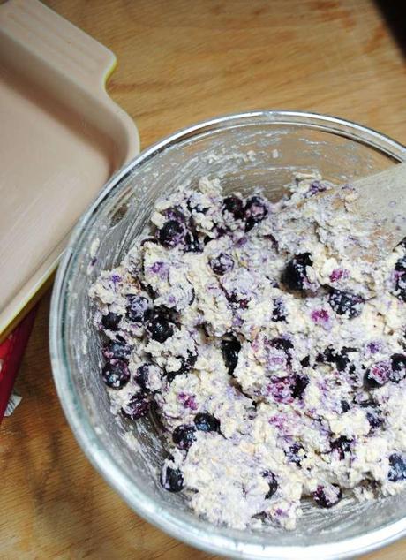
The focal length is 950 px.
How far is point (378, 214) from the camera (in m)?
0.393
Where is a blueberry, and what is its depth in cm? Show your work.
Pixel: (296, 272)
Edges: (290, 289), (304, 253)
Size in the image = sqrt((304 - 290)^2 + (289 - 253)^2) = 39 px
Actual size: about 1.6 cm
Depth = focal length * actual size / size in the image = 950 * 1.6 / 39 = 39.0 cm
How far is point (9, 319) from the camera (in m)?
0.413
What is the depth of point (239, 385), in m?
0.392
